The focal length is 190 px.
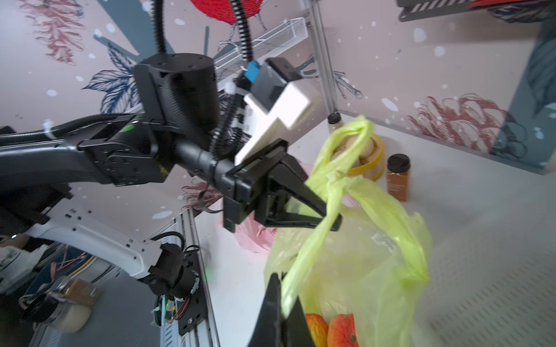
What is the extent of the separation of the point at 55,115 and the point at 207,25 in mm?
460

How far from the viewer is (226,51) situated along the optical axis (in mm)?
626

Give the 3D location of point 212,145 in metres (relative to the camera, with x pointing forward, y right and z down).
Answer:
(0.190, -0.065, -0.024)

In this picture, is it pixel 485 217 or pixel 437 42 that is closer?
pixel 485 217

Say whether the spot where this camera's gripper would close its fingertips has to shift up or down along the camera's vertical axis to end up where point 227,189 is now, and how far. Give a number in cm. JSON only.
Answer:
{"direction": "up", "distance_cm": 3.6}

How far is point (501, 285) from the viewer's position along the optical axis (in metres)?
0.304

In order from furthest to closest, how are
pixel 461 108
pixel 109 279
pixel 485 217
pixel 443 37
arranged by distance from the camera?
pixel 109 279, pixel 461 108, pixel 443 37, pixel 485 217

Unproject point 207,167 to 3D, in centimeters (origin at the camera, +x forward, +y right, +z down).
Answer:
(21.4, -7.8, -0.4)

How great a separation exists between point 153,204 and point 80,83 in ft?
1.273

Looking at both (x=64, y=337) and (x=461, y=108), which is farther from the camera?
(x=64, y=337)

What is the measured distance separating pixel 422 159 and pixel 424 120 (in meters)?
0.139

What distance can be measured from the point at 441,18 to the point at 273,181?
55.3 cm

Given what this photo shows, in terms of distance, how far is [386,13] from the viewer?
0.520 meters

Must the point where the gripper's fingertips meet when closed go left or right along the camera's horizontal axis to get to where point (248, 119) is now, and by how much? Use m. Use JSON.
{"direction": "left", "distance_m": 0.029}

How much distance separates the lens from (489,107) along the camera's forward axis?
1.461ft

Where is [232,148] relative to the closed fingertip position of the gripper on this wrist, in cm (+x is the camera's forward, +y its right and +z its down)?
(10.8, -4.9, -7.3)

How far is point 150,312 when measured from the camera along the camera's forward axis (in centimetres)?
51.9

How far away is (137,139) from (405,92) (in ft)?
2.245

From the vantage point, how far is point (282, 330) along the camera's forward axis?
68mm

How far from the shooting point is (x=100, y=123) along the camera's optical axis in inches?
9.34

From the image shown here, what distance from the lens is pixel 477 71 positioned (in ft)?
1.416

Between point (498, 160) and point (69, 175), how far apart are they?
80.5 centimetres

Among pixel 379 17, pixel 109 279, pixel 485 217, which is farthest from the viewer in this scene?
pixel 109 279

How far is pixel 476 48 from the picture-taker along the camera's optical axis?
41.5 cm

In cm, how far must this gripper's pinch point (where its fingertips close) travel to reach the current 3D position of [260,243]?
41.3

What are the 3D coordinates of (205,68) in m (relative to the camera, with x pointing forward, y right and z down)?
(0.179, -0.068, -0.089)

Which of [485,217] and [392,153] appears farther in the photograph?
[392,153]
